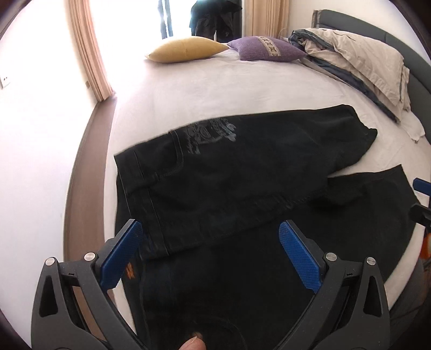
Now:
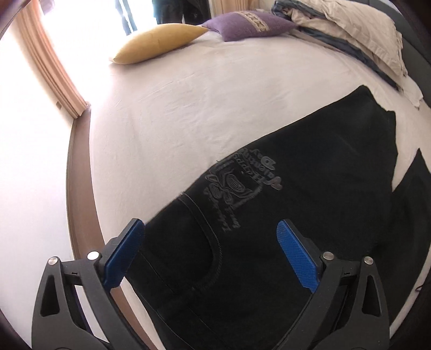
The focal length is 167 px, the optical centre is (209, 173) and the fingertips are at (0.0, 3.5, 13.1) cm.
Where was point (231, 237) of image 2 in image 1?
[192, 157]
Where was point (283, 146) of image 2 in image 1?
[247, 122]
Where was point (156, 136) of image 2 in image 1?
[166, 107]
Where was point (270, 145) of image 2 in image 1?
[237, 120]
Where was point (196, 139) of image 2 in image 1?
[191, 112]
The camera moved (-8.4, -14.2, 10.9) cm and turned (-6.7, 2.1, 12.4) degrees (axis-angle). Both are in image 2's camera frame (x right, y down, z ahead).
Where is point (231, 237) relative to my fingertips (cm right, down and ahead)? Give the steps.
Match in image 1: (192, 157)
Lens distortion: small
Without the rotation = (192, 157) rotated by (6.7, -2.1, -12.4) degrees = (180, 142)
Shift in y = 142 - 237 = -95 px
Pixels from centre = 142 - 173 = -31 px
Depth = (focal length * move down - pixels from centre * move ahead) / shift = (167 * (-14.2) - (-31) * 10.9) / (-95) = (-2371.4 - (-337.9)) / (-95) = -2033.5 / (-95) = 21.4 cm
Right of the camera ≈ 2.9 cm
Down from the camera ≈ 8.8 cm
Offset = (right, down, depth) - fingertips = (2.9, 8.8, 21.4) - (0.0, 3.5, 13.1) = (2.9, 5.3, 8.3) cm
Is that point where the fingertips would close? no
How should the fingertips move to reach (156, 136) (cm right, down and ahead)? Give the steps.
Match in image 1: (166, 107)
Lens distortion: too large to triangulate
Depth by eye ≈ 33.6 cm
Right of the camera ≈ -11.2 cm
Down from the camera ≈ -7.8 cm
Offset = (right, down, depth) - fingertips = (-11.2, -7.8, 33.6) - (0.0, 3.5, 13.1) = (-11.2, -11.3, 20.5) cm
Is that point where the fingertips would close? no
